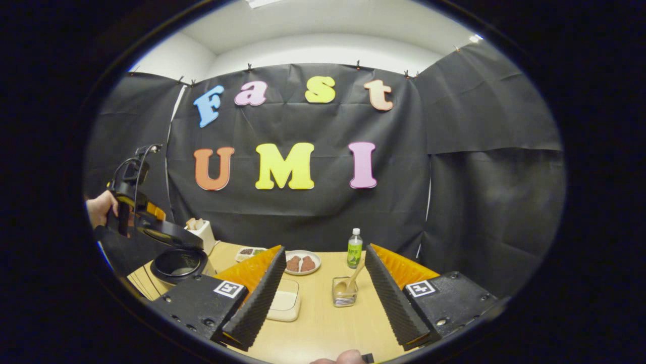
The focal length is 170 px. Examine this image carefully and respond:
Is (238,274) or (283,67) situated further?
(283,67)

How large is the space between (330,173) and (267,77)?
0.921 m

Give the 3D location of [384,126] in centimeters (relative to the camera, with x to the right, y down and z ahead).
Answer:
(39.7, -43.2, 94.4)

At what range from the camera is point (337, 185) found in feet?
3.105

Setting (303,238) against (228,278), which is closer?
(228,278)

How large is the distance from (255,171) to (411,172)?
989 millimetres

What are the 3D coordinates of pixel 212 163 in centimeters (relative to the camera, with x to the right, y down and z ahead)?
(-71.5, -15.4, 84.2)

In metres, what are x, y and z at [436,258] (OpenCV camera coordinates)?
(0.724, 0.540, 0.750)

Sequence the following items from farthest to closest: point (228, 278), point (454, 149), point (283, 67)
point (283, 67), point (454, 149), point (228, 278)

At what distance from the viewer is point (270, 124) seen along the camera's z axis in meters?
0.904

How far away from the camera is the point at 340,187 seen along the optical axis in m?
0.946

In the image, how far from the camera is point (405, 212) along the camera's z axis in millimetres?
934

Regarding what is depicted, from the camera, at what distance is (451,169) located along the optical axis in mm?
736

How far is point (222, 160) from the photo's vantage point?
86.2cm

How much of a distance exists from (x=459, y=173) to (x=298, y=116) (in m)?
1.048

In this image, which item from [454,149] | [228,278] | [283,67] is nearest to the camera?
[228,278]

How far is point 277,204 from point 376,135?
78.7cm

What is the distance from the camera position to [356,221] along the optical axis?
948mm

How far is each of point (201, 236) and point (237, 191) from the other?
1.330ft

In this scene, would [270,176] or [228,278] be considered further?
[270,176]

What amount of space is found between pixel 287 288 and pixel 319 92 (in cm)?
123.8

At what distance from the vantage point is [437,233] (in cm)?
79.3

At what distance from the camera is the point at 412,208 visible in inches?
36.61
